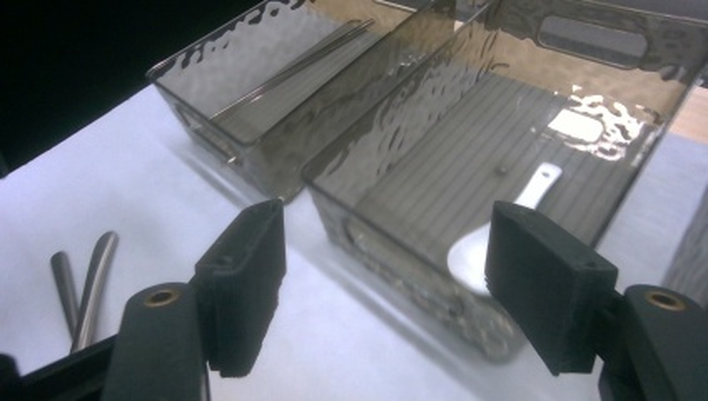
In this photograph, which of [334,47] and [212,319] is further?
[334,47]

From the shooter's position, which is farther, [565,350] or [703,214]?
[703,214]

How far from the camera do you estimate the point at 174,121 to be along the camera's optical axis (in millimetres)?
393

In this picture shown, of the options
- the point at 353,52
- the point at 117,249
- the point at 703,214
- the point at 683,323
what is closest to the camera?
the point at 683,323

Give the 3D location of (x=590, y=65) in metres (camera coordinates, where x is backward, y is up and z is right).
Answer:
(-0.313, 0.117, 0.206)

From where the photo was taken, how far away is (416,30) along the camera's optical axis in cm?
31.7

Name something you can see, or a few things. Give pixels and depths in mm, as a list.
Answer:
- smoky bins (466,157): 304 mm

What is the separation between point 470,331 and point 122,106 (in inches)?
17.51

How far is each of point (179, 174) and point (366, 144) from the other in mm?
194

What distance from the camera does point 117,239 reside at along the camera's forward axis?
0.311 m

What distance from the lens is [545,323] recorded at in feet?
0.251

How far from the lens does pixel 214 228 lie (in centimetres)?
30.3

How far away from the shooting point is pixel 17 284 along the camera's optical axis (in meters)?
0.299

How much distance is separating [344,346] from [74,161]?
35.2cm

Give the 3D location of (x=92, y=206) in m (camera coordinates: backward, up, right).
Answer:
(-0.338, -0.005, -0.245)

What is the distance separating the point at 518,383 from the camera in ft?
0.679

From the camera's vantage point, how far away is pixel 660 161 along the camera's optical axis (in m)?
0.276

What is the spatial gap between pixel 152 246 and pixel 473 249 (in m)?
0.254
